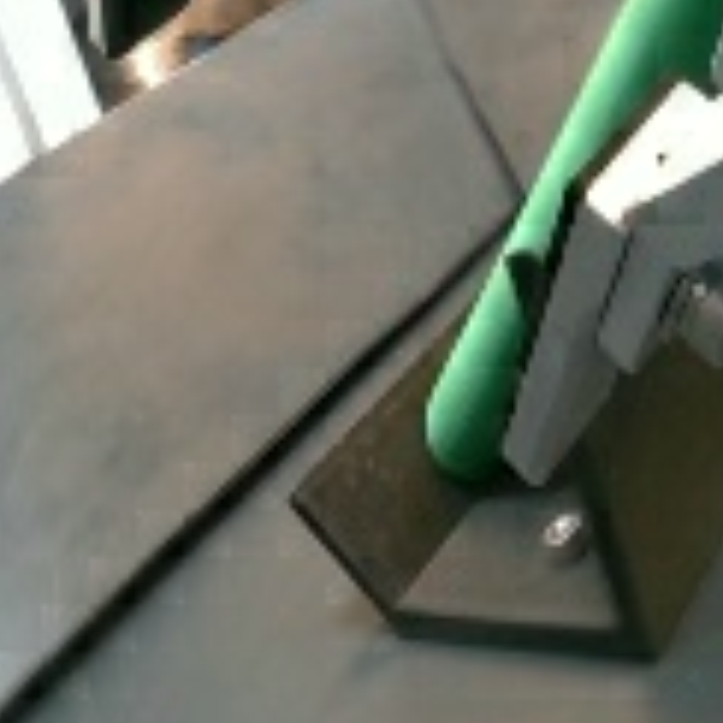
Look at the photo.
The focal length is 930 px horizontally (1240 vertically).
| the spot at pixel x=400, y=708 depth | 24.0 cm. |
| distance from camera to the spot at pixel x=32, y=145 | 58.8 cm. |
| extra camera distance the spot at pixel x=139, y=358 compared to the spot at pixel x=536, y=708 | 22.0 cm. |
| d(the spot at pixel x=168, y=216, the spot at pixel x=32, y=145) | 15.0 cm. |
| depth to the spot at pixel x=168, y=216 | 49.7 cm. |
